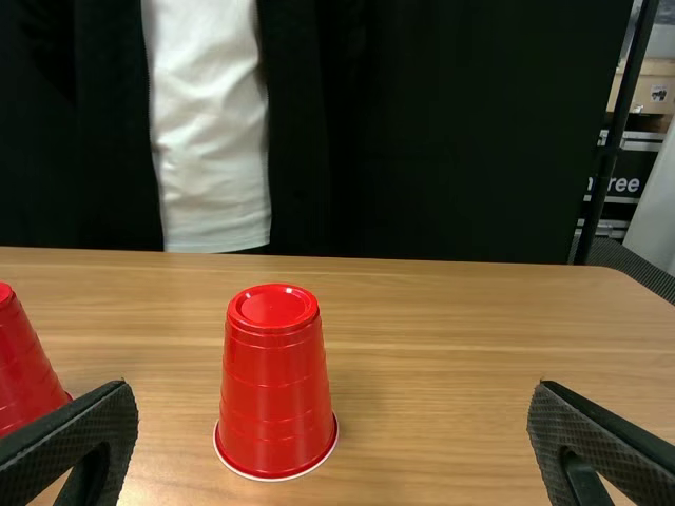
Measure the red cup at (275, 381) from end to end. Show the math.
Real span ≈ 13.6 cm
Edge pixels: (275, 284), (275, 480)
Span in the image = 480 - 284 = 196 px
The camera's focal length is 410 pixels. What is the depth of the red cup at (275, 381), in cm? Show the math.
Distance = focal length × real span / span in the image = 410 × 13.6 / 196 = 28.4 cm
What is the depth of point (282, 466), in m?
0.280
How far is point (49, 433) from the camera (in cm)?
6.8
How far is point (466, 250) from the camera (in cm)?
79.3
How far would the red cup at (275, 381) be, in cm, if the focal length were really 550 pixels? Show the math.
Distance = focal length × real span / span in the image = 550 × 13.6 / 196 = 38.2 cm
